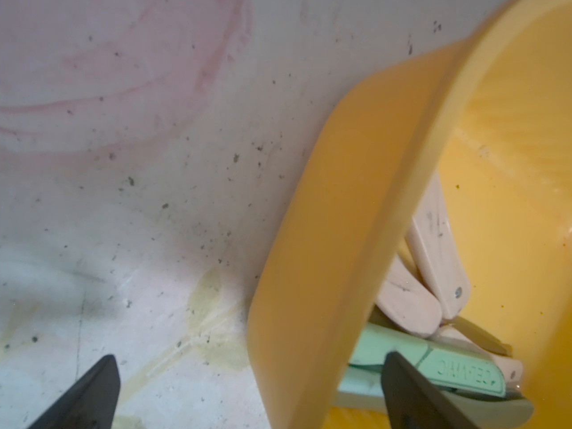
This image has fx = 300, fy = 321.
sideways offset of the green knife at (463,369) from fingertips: right by 108 mm
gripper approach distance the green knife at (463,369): 38 mm
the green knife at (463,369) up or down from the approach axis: down
